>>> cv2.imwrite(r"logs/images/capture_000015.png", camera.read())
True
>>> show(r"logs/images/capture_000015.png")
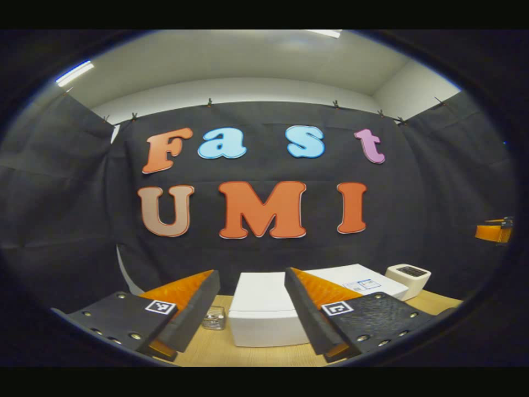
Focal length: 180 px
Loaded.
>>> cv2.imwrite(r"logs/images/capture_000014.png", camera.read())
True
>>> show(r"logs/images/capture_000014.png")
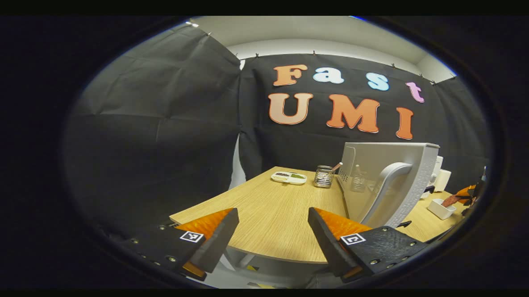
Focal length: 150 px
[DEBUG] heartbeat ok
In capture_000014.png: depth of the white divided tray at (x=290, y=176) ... 0.692 metres
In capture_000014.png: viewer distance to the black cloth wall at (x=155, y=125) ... 0.550 metres
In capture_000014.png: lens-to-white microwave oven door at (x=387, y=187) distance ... 0.159 metres
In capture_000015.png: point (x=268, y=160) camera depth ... 0.748 metres
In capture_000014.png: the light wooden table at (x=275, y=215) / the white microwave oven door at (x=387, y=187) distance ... 0.281 metres
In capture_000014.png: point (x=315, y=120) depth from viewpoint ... 0.913 metres
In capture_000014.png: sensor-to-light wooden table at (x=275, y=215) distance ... 0.340 metres
